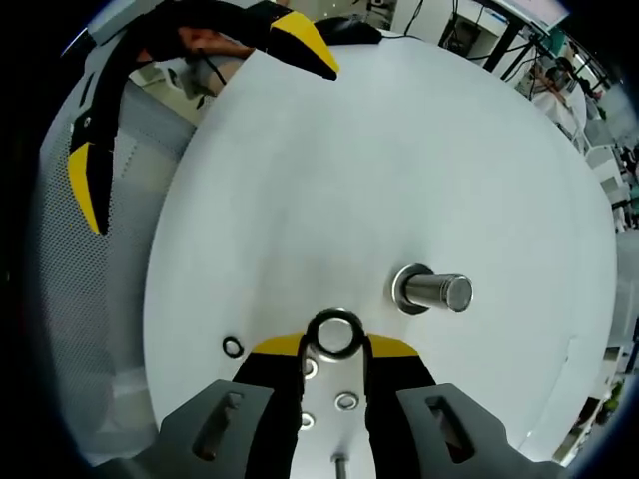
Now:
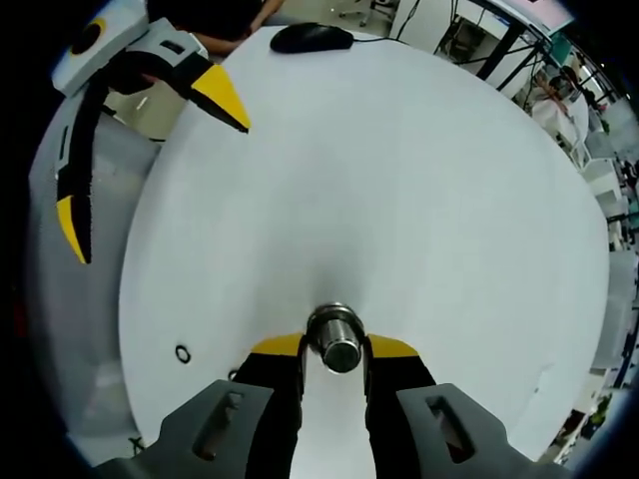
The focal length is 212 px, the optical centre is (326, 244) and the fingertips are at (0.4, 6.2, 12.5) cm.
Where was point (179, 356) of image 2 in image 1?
[227, 350]
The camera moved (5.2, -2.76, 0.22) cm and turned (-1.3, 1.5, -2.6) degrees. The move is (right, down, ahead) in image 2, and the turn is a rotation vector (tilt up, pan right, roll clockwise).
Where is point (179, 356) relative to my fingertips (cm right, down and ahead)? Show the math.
In image 1: (227, 350)
Lens distortion: too large to triangulate
Depth ≈ 14.2 cm
Right of the camera ≈ -13.8 cm
Down from the camera ≈ 10.5 cm
From the fingertips = (right, down, depth) - fingertips = (-13.8, 10.5, 14.2) - (0.4, 6.2, 12.5) = (-14.2, 4.3, 1.7) cm
Between the fingers? no
